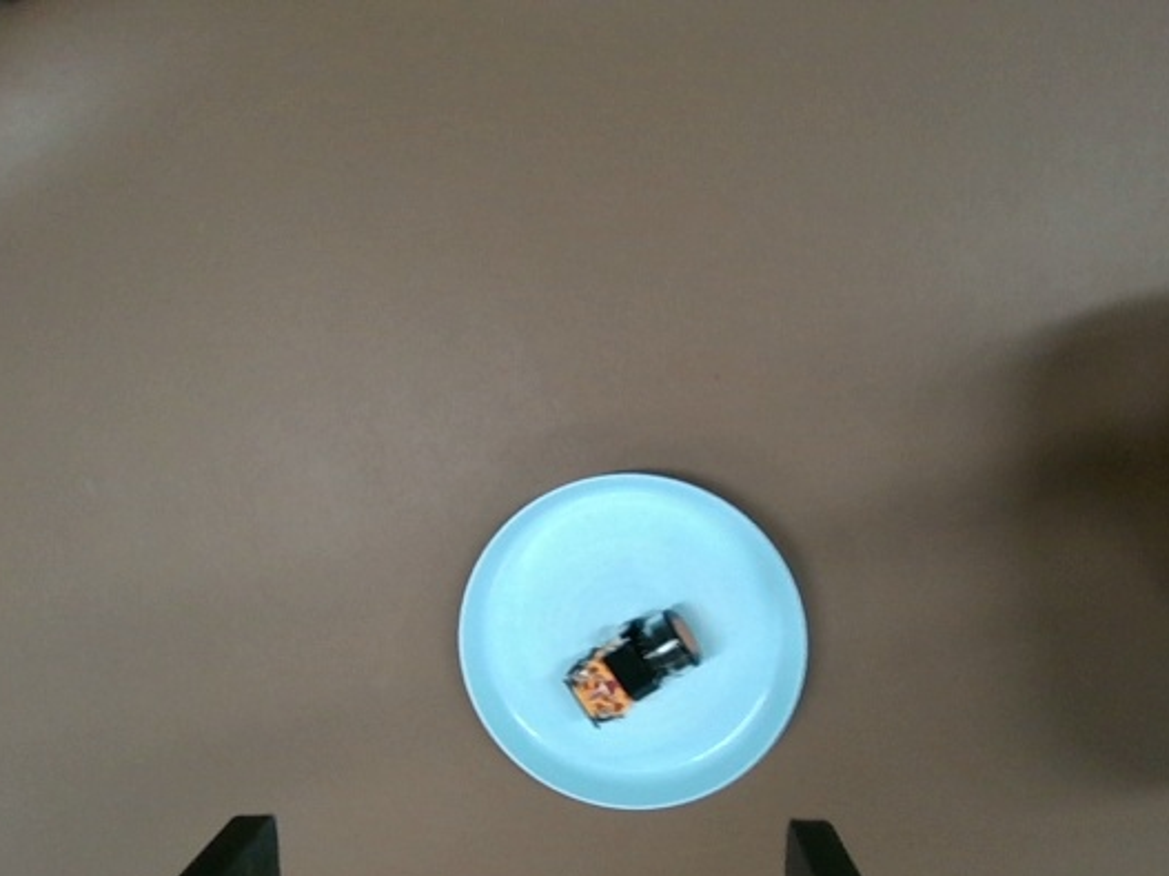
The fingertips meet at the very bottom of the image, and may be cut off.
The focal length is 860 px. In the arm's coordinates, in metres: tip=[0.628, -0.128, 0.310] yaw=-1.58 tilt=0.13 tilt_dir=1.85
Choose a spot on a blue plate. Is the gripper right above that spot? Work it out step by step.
Blue plate: at (602, 553)
Spot straight below the gripper: (636, 586)
Error right in the image ≈ -0.018 m
Error up in the image ≈ 0.019 m
Image right, in the arm's axes = (cos(yaw), sin(yaw)) = (cos(-1.58), sin(-1.58)) = (-0.009, -1.000)
Image up, in the arm's axes = (-sin(yaw), cos(yaw)) = (1.000, -0.009)
Move = error right × image right + error up × image up = -0.018 × (-0.009, -1.000) + 0.019 × (1.000, -0.009) = (0.019, 0.018) m
Target = tip + move = (0.628, -0.128) + (0.019, 0.018) = (0.647, -0.110) m
Length of the move = √(0.019² + 0.018²) = 0.026 m
Lined up (within 0.02 m)? 0.026 ≥ 0.02, so no
